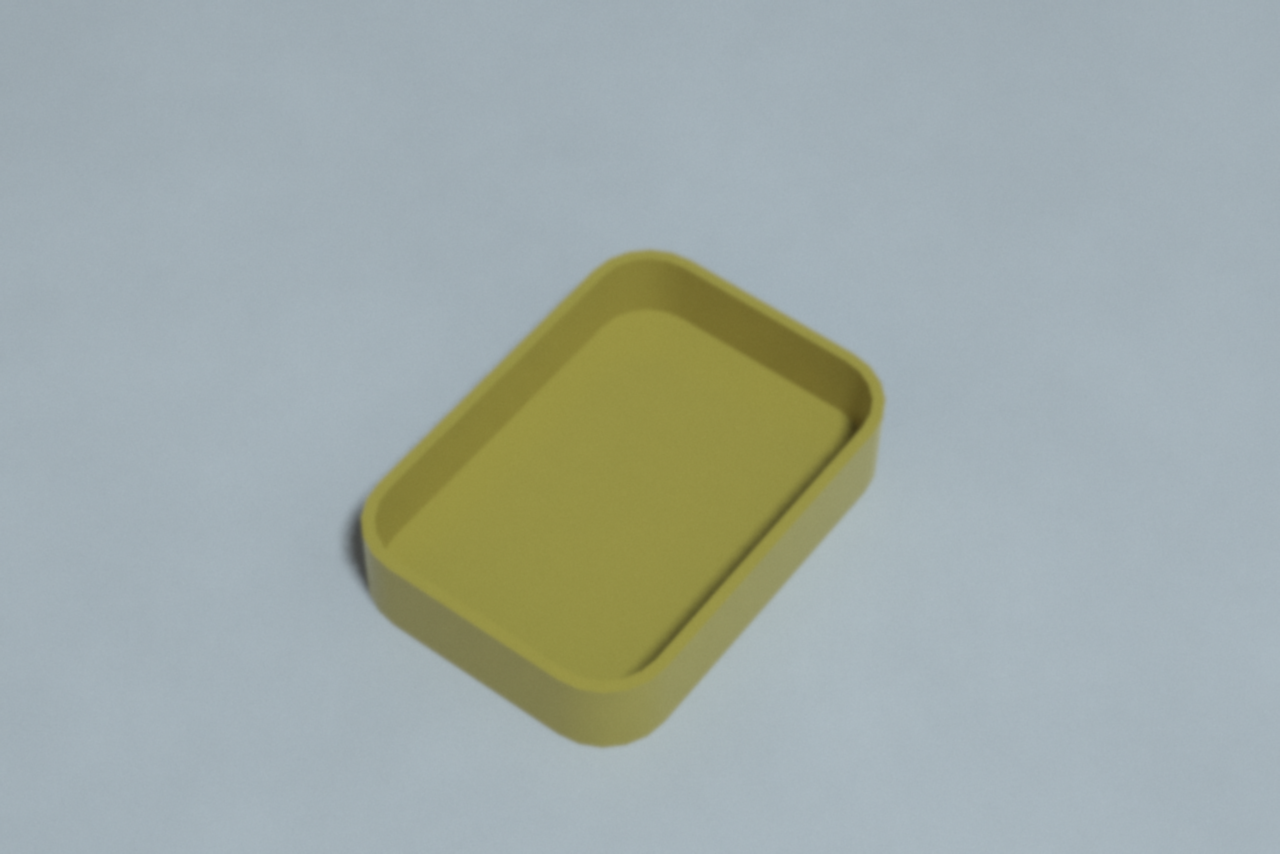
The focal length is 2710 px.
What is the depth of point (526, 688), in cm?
47.1
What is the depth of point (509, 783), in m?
0.470
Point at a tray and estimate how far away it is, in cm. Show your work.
Position in the image: (623, 495)
Endpoints: (462, 670), (777, 309)
Size in the image = √((777 - 462)² + (670 - 309)²) = 479 px
Real size ≈ 9.2 cm
Distance = focal length · real size / size in the image = 2710 · 9.2 / 479 = 52.1 cm
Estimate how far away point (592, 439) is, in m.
0.512
